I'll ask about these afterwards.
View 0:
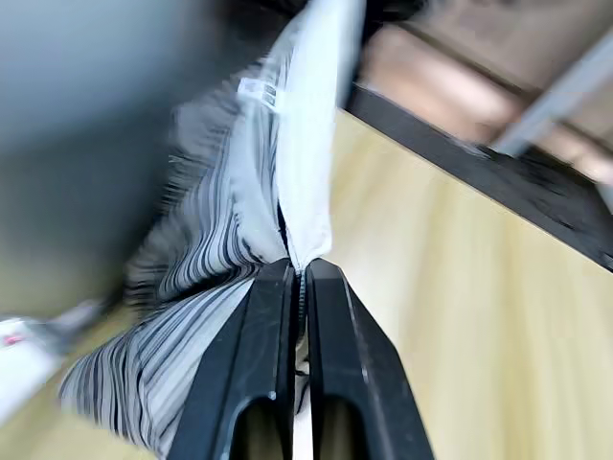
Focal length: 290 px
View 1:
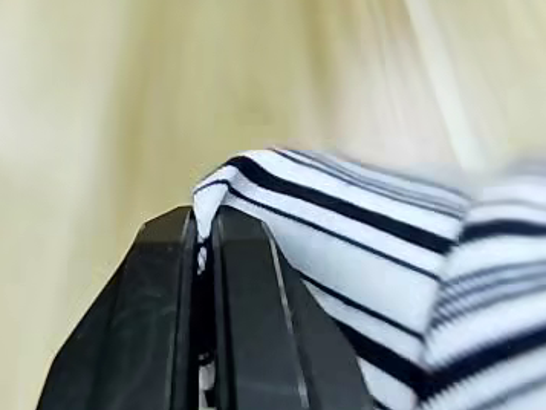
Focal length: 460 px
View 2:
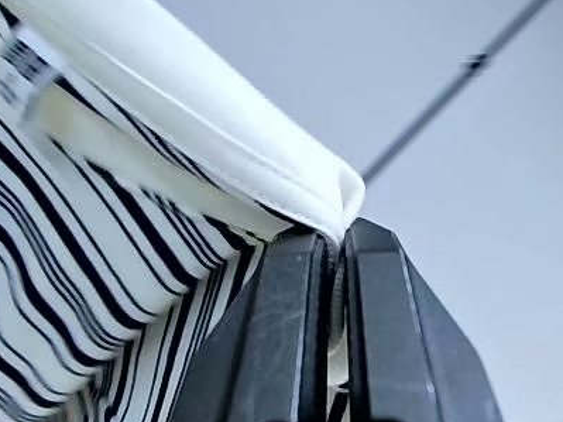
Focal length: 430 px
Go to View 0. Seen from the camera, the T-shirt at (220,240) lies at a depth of 13.0 centimeters.
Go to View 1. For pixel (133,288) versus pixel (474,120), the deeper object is pixel (474,120).
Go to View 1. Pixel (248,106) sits 19.6 centimeters from the camera.
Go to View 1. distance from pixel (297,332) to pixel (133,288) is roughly 2.4 centimeters
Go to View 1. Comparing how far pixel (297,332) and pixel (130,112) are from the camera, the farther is pixel (130,112).
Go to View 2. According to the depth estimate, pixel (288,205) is 8.4 centimeters from the camera.
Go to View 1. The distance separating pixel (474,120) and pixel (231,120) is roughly 9.0 centimeters.
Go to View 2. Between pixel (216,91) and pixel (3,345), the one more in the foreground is pixel (216,91).
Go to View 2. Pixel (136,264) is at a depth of 12.7 centimeters.
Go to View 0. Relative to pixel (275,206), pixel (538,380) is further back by 30.9 centimeters.
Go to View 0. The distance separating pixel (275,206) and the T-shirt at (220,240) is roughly 3.7 centimeters.
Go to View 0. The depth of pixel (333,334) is 6.3 centimeters.
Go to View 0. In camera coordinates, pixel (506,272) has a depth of 53.8 centimeters.
